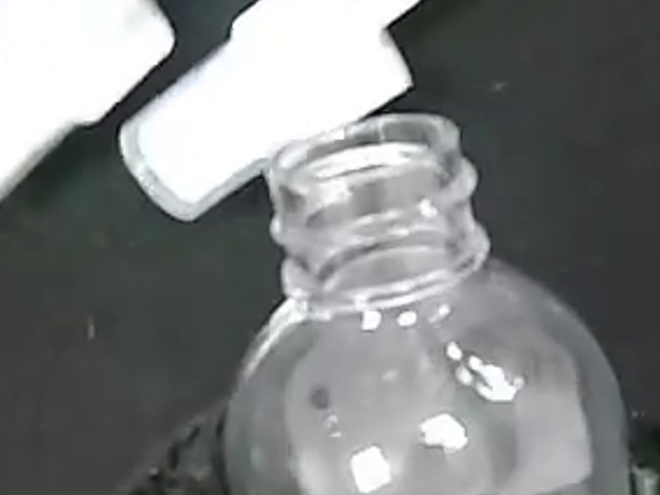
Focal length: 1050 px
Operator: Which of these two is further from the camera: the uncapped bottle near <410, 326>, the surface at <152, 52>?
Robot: surface at <152, 52>
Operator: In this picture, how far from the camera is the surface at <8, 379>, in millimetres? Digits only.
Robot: 192
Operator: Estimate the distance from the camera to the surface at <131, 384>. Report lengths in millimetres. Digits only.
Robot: 190
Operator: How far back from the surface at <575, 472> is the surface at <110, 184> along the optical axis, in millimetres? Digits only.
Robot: 67
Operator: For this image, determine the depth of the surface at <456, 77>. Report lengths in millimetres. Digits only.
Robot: 170
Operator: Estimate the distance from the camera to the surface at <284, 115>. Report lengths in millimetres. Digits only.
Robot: 170
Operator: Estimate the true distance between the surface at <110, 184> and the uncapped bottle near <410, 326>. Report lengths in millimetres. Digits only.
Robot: 81
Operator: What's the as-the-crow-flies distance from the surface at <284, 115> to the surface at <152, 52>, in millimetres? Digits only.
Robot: 22
